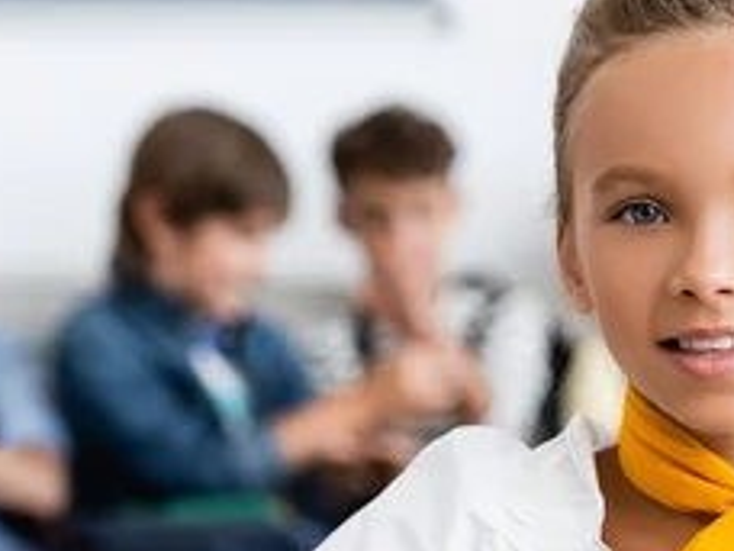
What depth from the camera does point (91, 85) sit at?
4049mm

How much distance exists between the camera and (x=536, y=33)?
4.09m

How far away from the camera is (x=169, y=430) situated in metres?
3.47

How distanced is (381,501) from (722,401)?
182mm

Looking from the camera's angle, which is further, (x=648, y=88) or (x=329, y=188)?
(x=329, y=188)

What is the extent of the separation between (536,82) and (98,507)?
35.6 inches

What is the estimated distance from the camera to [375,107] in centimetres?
395

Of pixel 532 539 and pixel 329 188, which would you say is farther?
pixel 329 188

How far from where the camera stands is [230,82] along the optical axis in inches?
160

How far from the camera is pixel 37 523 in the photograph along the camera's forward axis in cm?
360

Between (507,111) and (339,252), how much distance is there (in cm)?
29

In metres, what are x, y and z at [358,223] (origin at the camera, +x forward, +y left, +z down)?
(3.70, 0.01, -0.06)

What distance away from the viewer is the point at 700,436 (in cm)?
148

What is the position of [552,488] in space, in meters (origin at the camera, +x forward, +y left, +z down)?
(1.52, -0.09, 0.10)

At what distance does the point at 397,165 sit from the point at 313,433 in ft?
1.21

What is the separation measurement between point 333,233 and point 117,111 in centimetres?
32

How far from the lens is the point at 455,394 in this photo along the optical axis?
140 inches

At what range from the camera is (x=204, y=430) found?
3.49 m

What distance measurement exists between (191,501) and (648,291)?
2.11 metres

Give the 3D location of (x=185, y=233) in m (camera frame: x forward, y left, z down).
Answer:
(3.56, 0.21, -0.05)
